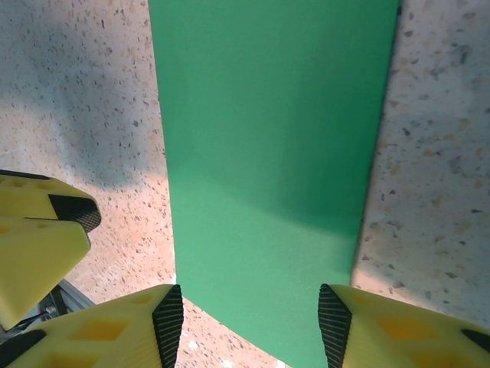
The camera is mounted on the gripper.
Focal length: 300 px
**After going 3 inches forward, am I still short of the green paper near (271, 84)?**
No.

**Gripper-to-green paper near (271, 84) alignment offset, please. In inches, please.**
Right by 0.3 inches, then up by 2.3 inches.

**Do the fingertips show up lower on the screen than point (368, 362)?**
No.

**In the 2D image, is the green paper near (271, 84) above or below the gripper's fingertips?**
Above.

